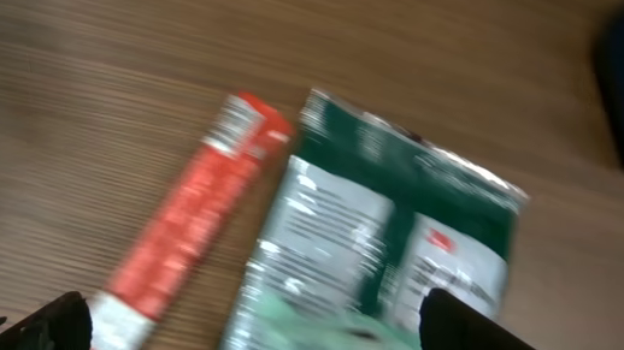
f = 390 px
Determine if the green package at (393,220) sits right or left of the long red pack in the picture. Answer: Right
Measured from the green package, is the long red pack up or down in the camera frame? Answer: Up
